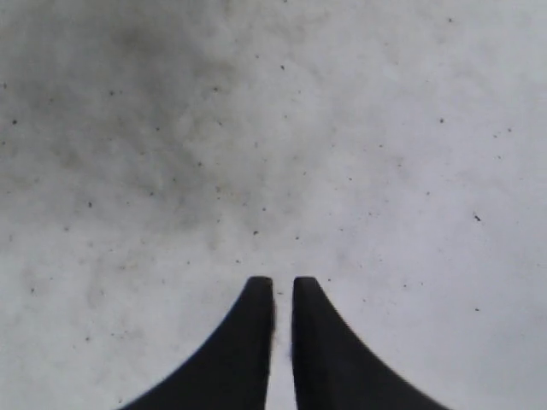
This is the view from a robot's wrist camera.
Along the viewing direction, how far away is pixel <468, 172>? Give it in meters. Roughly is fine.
0.18

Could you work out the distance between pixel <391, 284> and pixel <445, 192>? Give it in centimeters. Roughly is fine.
5

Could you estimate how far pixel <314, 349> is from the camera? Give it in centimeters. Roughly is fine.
8

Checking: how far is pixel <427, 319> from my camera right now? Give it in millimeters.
195

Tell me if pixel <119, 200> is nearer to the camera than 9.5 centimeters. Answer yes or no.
no

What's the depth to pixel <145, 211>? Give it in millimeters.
156

